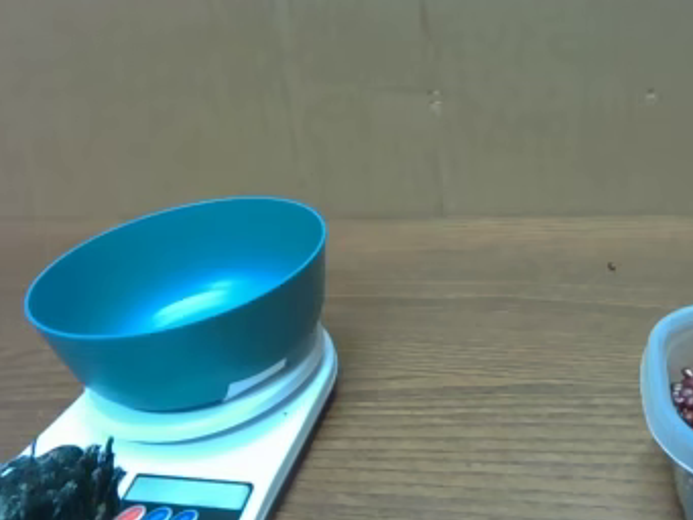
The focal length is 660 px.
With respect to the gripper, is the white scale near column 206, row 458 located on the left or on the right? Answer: left
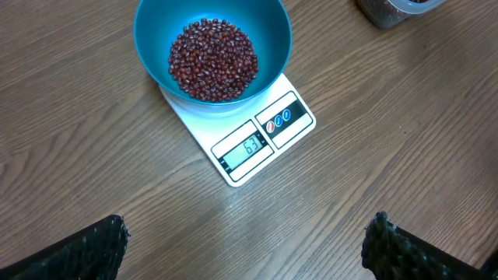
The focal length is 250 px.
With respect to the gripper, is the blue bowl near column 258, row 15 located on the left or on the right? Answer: right
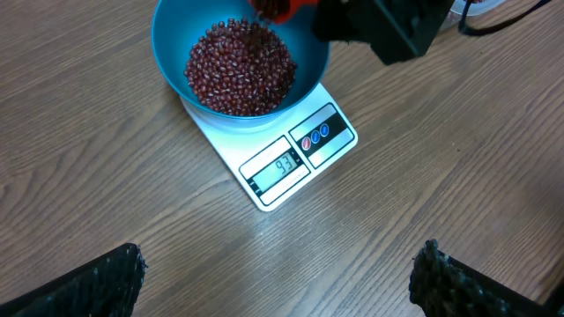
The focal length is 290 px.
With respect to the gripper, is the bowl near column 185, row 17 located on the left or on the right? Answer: left
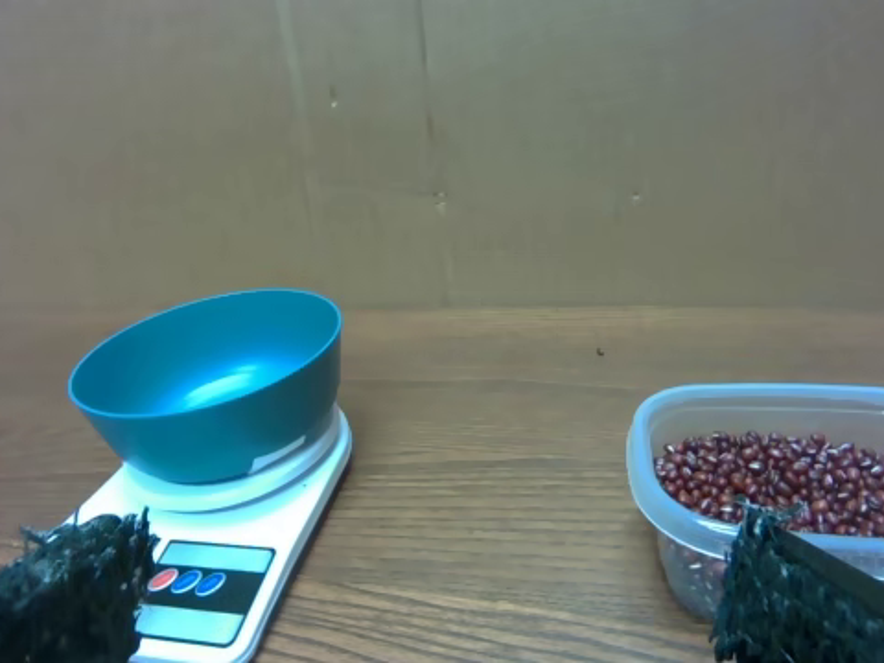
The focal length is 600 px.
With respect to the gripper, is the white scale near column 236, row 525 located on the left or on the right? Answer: left
